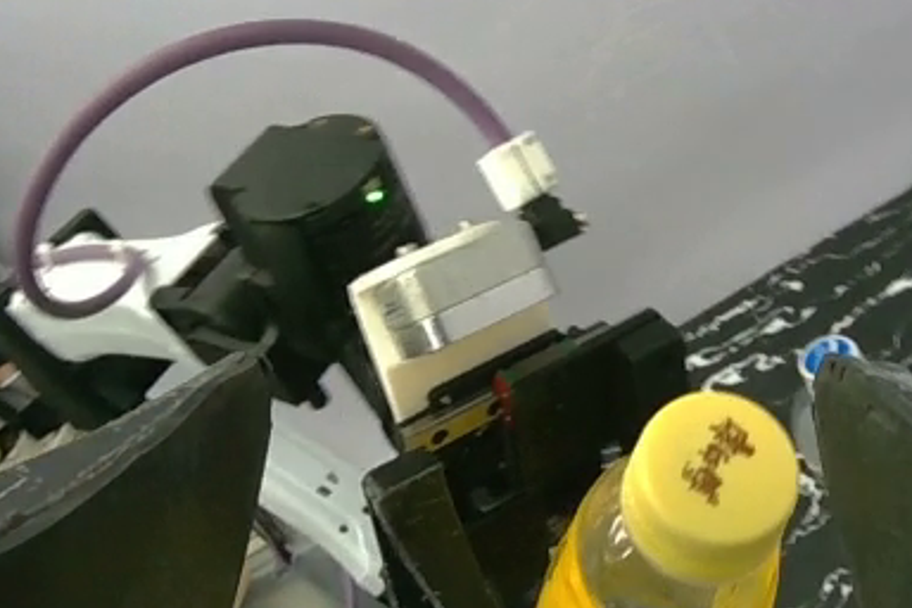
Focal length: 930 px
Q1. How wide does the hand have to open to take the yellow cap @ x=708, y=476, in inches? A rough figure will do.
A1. It measures about 1 inch.

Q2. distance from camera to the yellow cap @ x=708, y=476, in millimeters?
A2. The depth is 162 millimeters.

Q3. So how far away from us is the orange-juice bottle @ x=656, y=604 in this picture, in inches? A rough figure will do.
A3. Close to 7 inches.

